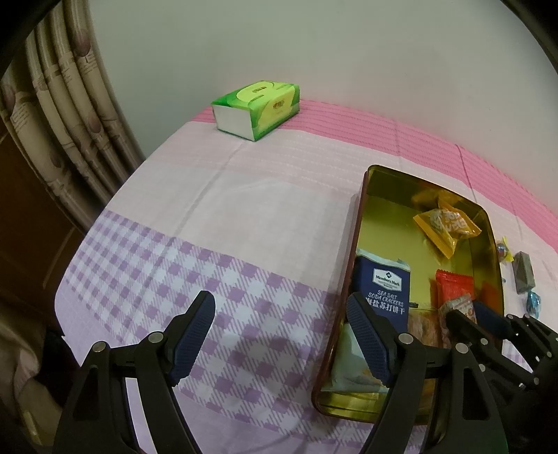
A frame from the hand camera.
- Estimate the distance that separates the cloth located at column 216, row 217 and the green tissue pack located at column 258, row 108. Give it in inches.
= 7.0
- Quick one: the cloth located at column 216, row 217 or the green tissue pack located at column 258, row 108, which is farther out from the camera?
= green tissue pack
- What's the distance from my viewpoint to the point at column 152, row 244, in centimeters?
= 22.3
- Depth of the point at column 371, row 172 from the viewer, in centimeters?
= 21.1
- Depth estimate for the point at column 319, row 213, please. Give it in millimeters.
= 236
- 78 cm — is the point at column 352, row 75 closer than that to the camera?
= yes
